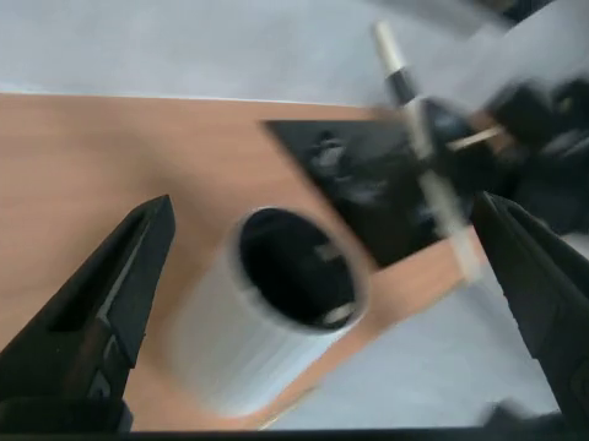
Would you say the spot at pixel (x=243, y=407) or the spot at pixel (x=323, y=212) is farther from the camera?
the spot at pixel (x=323, y=212)
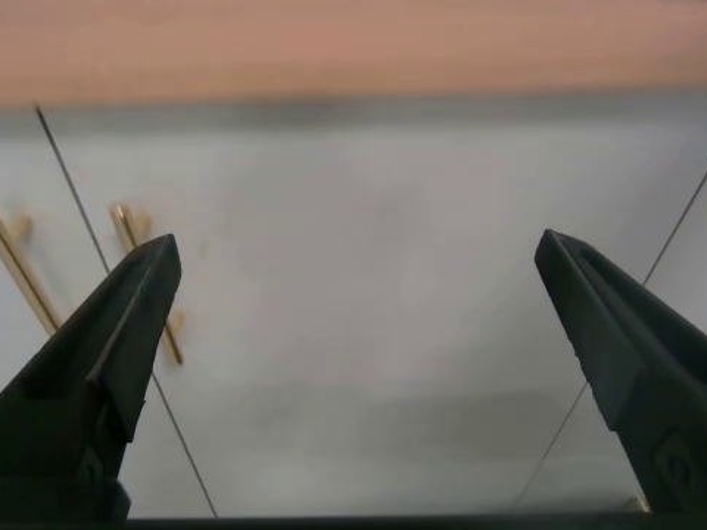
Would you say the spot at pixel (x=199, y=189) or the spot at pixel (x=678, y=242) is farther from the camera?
the spot at pixel (x=678, y=242)
